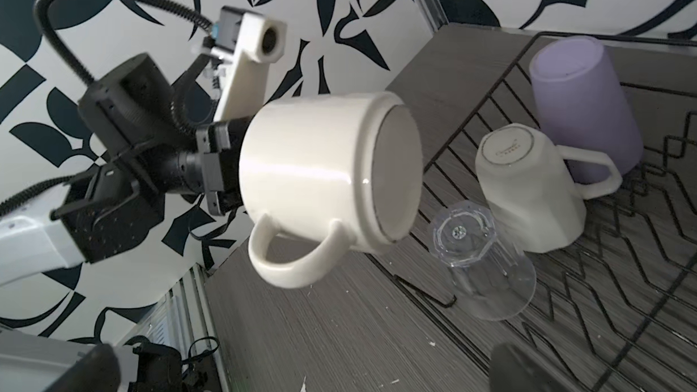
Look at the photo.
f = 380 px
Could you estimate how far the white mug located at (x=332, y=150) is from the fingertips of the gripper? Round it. 0.10 meters.
